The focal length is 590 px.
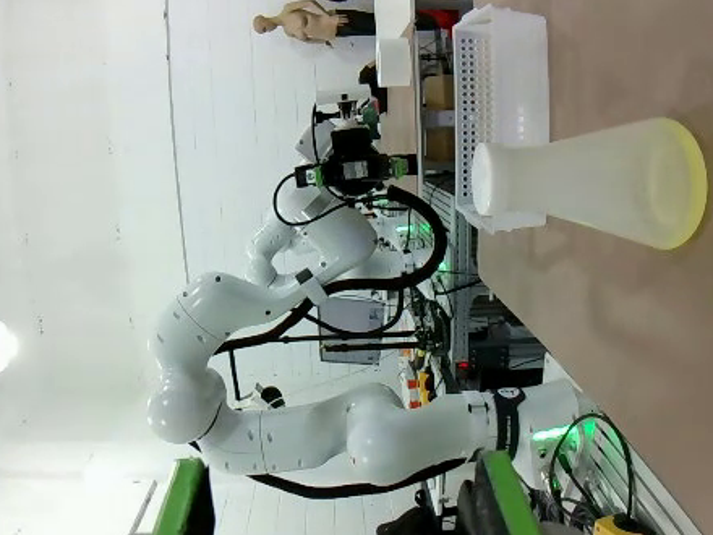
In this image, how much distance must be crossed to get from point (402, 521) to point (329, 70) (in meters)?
3.49

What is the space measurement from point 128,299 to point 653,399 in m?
4.79

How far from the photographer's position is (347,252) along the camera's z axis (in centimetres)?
91.1

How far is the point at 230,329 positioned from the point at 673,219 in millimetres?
681

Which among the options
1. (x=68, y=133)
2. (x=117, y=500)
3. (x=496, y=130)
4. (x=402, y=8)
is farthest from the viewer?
(x=68, y=133)

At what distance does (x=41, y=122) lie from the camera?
4.25 metres

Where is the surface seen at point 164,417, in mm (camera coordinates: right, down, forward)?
(-297, 230, 851)

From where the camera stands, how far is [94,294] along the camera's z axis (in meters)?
4.65

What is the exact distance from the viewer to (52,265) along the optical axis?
4519 mm

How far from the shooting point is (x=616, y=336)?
0.54 meters

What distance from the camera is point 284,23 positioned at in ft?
14.50

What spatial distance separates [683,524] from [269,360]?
3887mm

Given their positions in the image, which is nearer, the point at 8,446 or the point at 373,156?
the point at 373,156

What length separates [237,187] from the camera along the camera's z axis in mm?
4707

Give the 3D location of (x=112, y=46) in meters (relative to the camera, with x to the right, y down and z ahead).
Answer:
(-1.937, -1.832, 4.233)

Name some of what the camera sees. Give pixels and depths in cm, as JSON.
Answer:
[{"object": "flask", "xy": [582, 182], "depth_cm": 31.9}]

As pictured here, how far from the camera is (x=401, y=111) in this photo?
199.8 centimetres

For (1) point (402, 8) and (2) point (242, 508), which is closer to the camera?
(1) point (402, 8)
